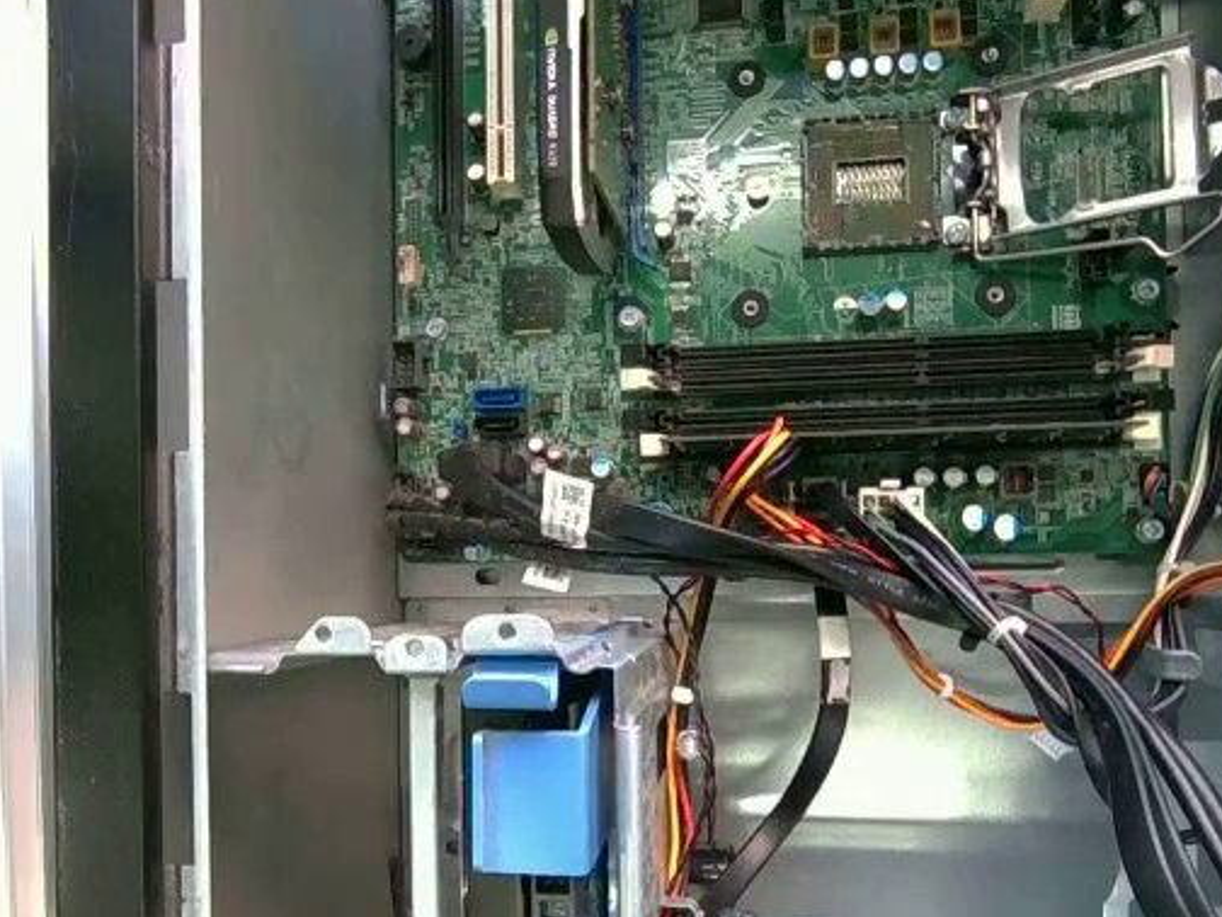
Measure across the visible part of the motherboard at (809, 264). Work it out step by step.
True size ≈ 24.0 cm
Opposite edges: (398, 264), (1165, 264)
Size in pixels = 1165 - 398 = 767 px
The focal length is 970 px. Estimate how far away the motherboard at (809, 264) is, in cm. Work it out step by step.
Depth = focal length × true size / size in pixels = 970 × 24.0 / 767 = 30.4 cm
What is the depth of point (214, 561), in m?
0.217
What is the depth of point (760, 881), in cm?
32.4
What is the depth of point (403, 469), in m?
0.325
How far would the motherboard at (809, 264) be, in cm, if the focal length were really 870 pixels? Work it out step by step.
Depth = focal length × true size / size in pixels = 870 × 24.0 / 767 = 27.2 cm
